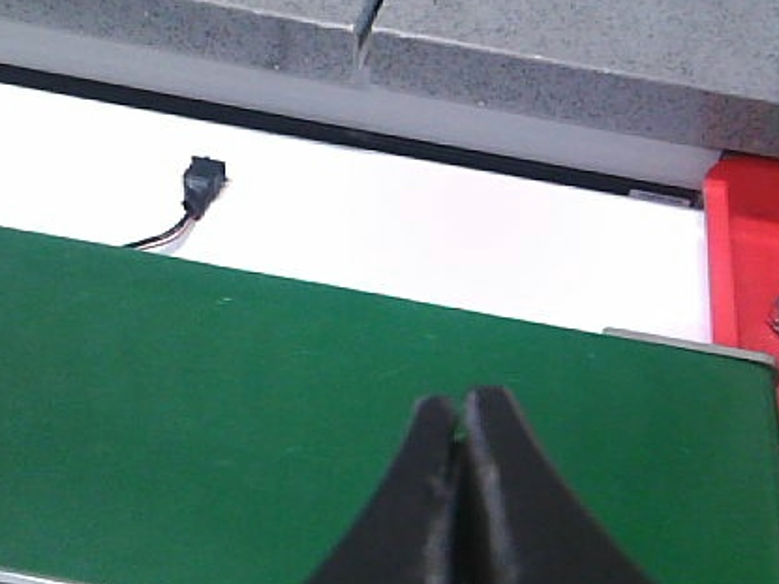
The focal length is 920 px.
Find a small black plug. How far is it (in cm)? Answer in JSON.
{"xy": [207, 173], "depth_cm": 54.9}
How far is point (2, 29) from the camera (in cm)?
58.2
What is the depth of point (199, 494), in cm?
33.9
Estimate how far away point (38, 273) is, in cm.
40.5
